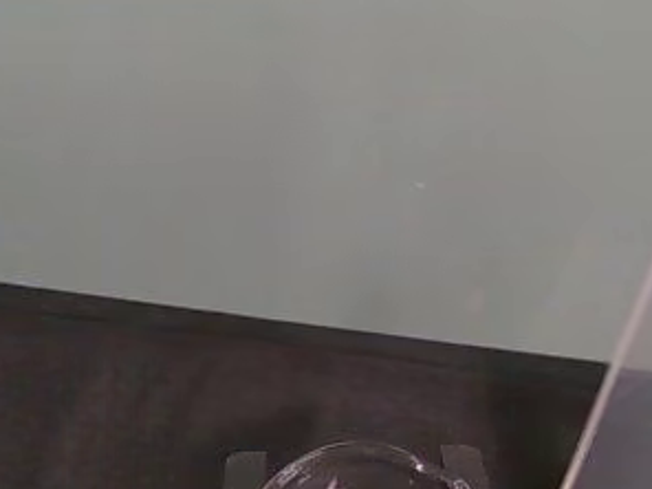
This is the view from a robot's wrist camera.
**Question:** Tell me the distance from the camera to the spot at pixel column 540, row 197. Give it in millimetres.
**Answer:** 709 millimetres.

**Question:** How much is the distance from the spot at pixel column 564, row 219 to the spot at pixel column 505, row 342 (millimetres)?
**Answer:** 153 millimetres.

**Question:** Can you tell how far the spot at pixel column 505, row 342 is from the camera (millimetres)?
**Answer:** 822 millimetres.

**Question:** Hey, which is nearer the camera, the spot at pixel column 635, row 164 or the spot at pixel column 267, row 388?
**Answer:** The spot at pixel column 267, row 388.

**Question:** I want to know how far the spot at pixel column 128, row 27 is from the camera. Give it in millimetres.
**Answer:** 639 millimetres.

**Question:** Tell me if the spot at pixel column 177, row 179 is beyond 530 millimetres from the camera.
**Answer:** Yes.

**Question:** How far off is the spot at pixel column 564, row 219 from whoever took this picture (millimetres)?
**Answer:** 722 millimetres.

